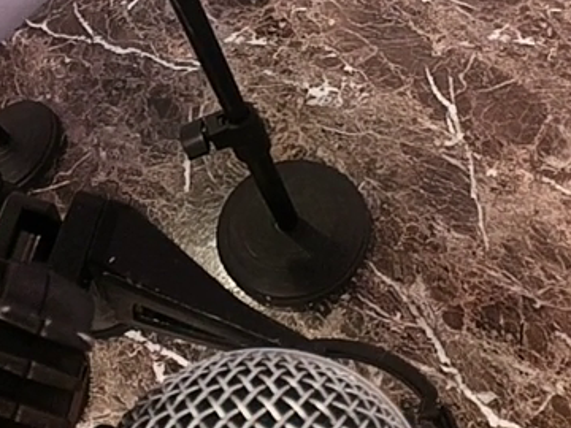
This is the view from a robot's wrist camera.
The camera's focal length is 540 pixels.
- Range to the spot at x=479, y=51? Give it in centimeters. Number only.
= 44.4
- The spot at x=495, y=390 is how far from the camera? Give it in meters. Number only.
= 0.332
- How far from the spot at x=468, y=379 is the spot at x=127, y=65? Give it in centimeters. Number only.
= 42.5
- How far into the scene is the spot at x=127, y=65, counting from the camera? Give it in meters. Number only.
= 0.521
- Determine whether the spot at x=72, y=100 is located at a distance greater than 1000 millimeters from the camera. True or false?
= false
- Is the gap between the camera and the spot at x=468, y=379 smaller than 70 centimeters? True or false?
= true
